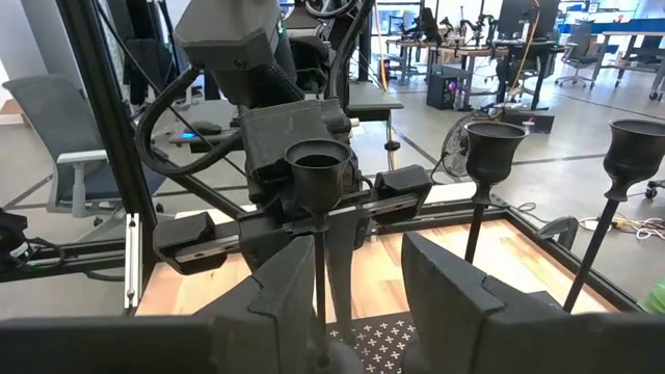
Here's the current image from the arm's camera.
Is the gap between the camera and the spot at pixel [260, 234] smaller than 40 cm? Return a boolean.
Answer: True
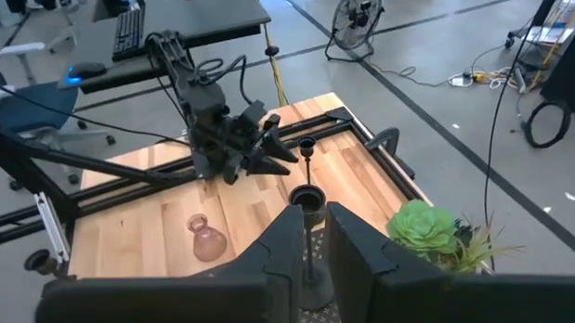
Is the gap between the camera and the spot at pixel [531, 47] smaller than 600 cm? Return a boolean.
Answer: True
